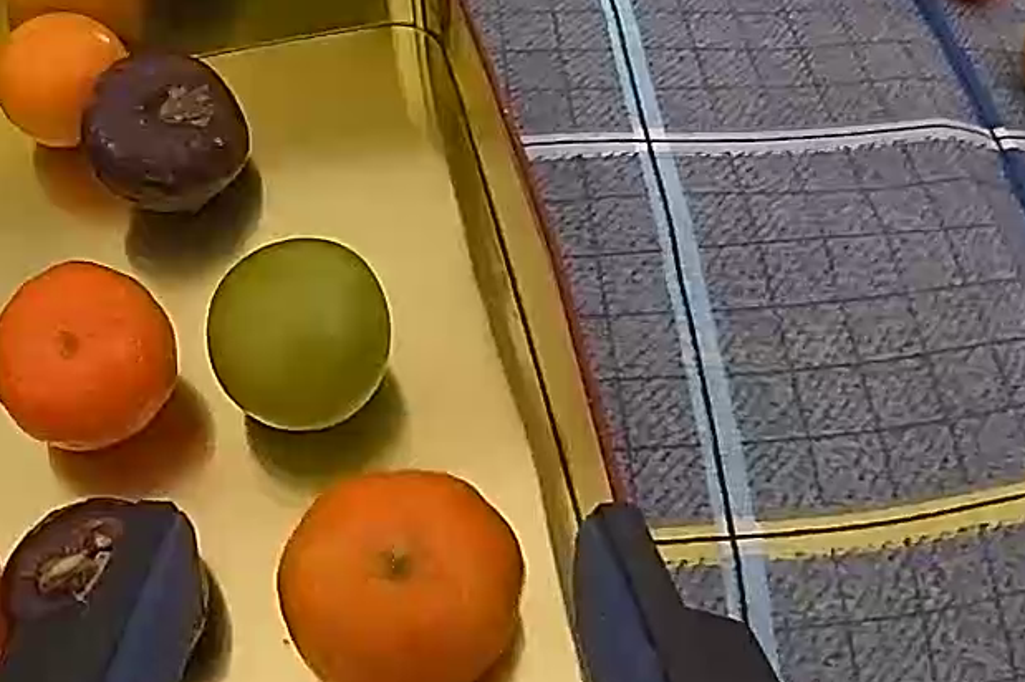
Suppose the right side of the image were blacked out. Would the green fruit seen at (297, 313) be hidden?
no

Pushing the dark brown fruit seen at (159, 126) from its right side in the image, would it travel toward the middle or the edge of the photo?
the edge

